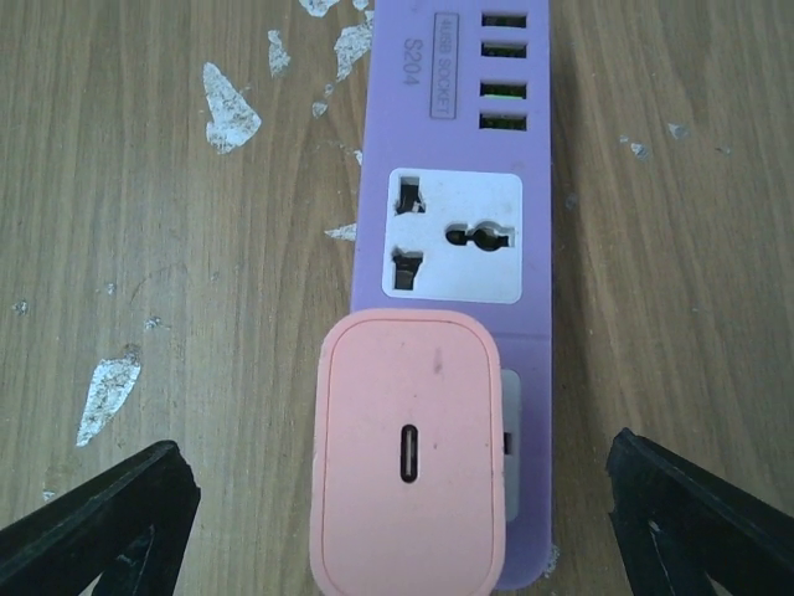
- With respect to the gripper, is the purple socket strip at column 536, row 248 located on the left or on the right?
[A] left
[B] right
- B
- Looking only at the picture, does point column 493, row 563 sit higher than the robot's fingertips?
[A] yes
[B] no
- B
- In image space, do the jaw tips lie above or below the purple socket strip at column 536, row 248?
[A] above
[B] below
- B
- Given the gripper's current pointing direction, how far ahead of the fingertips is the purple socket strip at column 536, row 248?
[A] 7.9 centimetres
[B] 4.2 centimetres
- B
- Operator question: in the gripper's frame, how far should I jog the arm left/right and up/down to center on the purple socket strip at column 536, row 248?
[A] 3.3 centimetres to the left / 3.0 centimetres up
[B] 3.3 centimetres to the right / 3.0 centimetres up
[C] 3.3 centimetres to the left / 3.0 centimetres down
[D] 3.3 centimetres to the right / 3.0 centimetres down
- B
